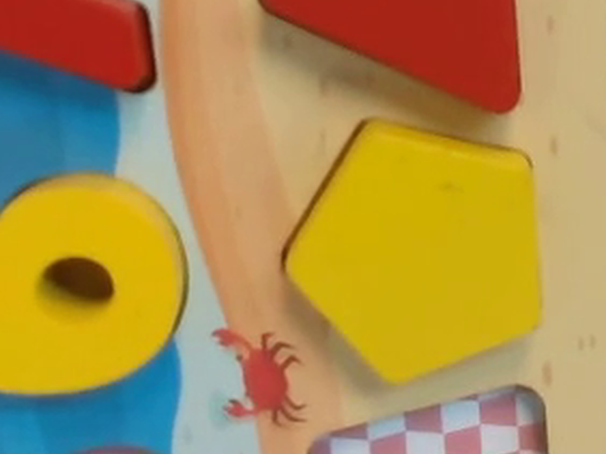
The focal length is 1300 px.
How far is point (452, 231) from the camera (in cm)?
17.8
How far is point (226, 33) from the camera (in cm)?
17.4
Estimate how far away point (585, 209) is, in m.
0.182
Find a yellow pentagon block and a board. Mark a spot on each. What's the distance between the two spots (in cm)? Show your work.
Yellow pentagon block: pixel (415, 246), depth ≈ 17.9 cm
Board: pixel (170, 125), depth ≈ 17.8 cm
Offset across the image ≈ 3.7 cm
Depth offset = 17.9 - 17.8 = 0.1 cm
Straight-line distance = sqrt(offset across the image^2 + depth offset^2) = sqrt(3.7^2 + 0.1^2) = 3.7 cm
